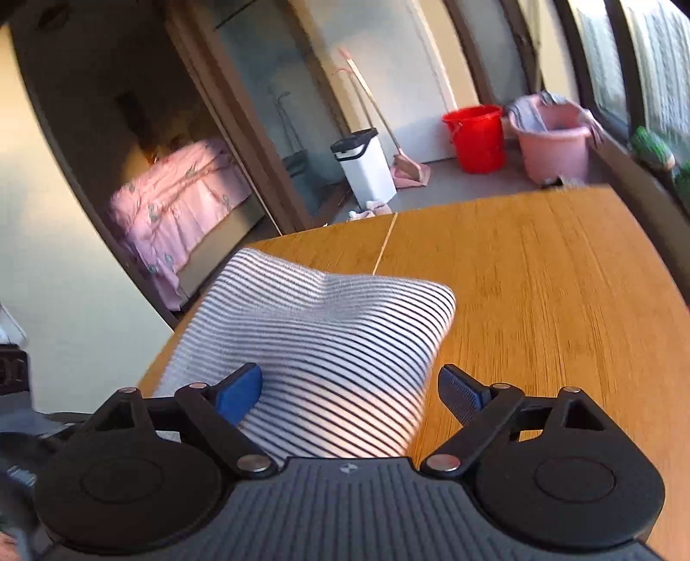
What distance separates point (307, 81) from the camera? Approximately 161.9 centimeters.
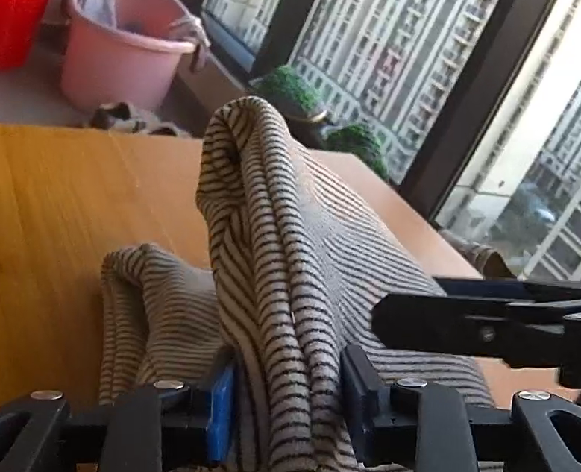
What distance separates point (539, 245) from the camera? Approximately 101.4 centimeters.
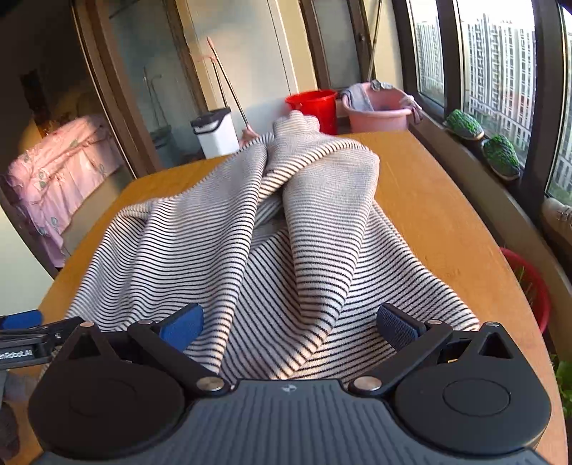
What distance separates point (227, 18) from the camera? Approximately 128.6 centimeters.
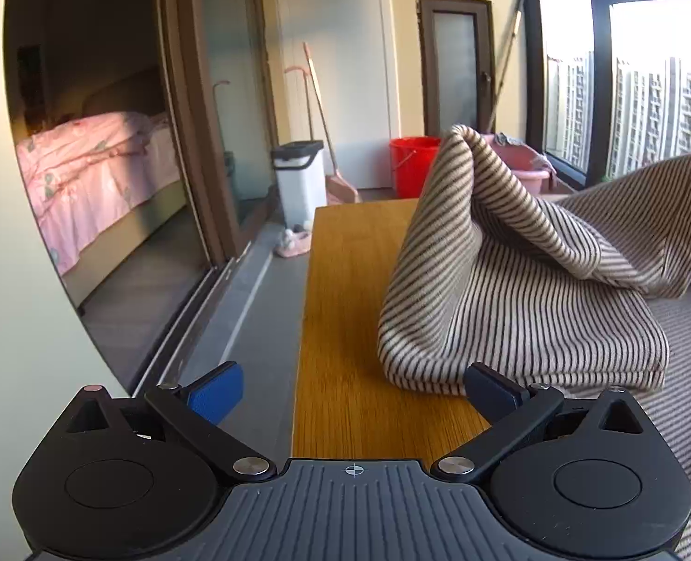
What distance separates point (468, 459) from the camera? Approximately 6.0 centimeters.
